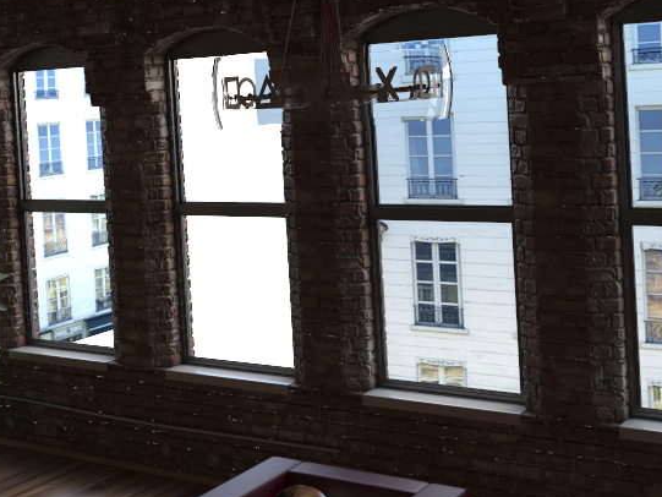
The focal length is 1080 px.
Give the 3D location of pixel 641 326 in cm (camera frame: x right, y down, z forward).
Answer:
(156, 38, 553)

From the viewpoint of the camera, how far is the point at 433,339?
6.19 metres

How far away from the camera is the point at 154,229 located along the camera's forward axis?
23.0 feet

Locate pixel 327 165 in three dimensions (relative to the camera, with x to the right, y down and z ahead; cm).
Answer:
(-2, -47, 618)

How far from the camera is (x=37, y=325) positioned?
792 centimetres

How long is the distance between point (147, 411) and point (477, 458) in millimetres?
2340

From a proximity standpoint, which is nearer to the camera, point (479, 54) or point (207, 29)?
point (479, 54)

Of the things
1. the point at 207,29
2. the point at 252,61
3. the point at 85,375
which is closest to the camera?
the point at 252,61

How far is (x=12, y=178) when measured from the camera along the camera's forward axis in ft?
25.5

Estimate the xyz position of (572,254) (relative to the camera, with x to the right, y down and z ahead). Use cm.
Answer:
(121, 2, 548)

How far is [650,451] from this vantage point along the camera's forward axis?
544 cm

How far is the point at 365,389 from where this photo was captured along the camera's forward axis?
20.8 ft

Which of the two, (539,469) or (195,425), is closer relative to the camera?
(539,469)

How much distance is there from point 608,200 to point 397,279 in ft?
4.52

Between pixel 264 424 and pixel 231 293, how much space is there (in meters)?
0.83

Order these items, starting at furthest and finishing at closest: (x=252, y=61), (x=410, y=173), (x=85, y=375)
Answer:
1. (x=85, y=375)
2. (x=410, y=173)
3. (x=252, y=61)

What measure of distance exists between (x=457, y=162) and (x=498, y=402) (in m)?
1.31

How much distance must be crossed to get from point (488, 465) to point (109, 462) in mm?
2773

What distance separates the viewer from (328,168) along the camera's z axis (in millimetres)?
6178

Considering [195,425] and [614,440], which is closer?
[614,440]

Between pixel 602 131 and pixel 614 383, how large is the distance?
1.26 metres

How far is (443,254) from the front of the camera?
19.9ft

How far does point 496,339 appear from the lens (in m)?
5.98
